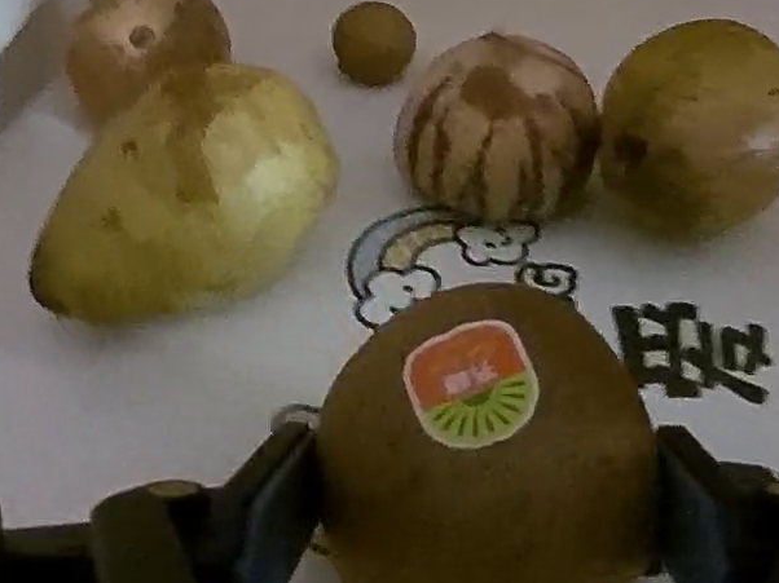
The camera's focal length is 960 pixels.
(1) With +z pointing forward from the camera, does the kiwi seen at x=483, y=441 have the greater z coordinate compared with the striped fruit seen at x=497, y=127?
Options: yes | no
Solution: no
(2) Considering only the striped fruit seen at x=497, y=127 and the kiwi, is the striped fruit seen at x=497, y=127 in the background or the foreground?
Options: the foreground | the background
Solution: the background
(3) If the robot collected items in top-down order as shown in the photo, which of the striped fruit seen at x=497, y=127 or the kiwi would be collected later?
Options: the kiwi | the striped fruit
Solution: the kiwi
